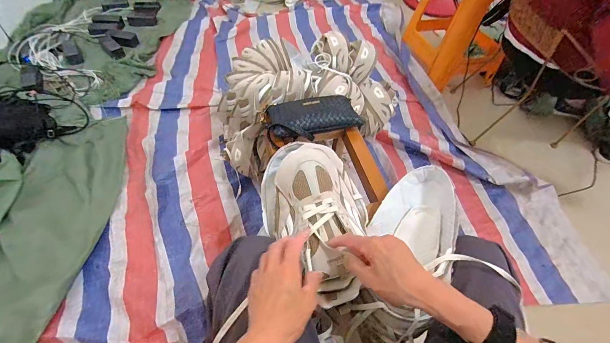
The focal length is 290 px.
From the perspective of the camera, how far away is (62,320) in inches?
26.08

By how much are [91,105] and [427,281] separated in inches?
49.74

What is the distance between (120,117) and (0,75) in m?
0.487

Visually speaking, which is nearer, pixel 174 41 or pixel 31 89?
pixel 31 89

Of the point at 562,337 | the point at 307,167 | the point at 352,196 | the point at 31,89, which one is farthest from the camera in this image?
the point at 562,337

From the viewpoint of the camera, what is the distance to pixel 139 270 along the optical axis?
2.496ft

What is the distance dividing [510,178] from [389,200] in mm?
688

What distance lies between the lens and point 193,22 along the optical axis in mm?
1476

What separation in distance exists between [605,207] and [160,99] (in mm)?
2048

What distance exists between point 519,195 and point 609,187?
65.7 cm

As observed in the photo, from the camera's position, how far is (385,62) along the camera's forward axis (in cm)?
145.2

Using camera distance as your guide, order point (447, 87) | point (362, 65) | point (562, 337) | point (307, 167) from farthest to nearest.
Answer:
point (562, 337) → point (447, 87) → point (362, 65) → point (307, 167)

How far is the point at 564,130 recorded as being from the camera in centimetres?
120.5

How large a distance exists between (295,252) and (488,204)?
0.908 m

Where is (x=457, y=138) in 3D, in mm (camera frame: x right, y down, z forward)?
(606, -129, 1132)

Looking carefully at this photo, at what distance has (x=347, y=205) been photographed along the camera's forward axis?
18.26 inches

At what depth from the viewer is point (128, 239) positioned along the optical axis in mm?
806

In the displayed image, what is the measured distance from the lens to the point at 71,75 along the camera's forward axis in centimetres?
114.8

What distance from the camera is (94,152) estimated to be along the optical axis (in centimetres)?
96.3

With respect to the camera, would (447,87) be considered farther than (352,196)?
Yes

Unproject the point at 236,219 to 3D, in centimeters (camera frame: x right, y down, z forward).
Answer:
(-20.5, 14.5, 85.3)

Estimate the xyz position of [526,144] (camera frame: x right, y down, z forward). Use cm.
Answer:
(102.5, -12.6, 132.1)

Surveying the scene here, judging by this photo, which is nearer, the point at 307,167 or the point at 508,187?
the point at 307,167
